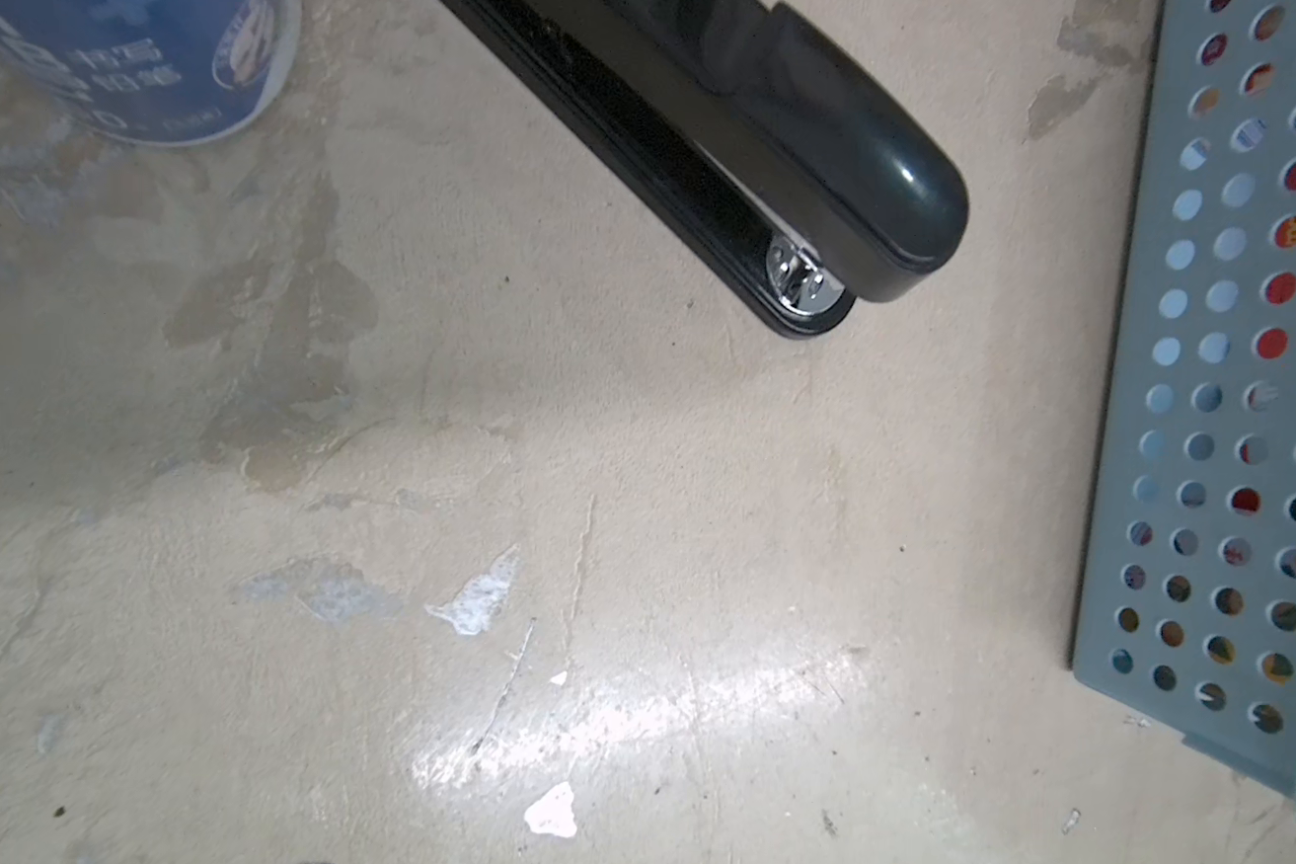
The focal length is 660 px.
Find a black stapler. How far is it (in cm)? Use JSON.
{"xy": [733, 117], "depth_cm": 14.4}
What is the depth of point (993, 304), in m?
0.231
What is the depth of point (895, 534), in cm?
23.3
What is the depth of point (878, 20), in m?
0.203
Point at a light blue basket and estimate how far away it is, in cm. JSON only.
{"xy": [1241, 417], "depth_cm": 20.5}
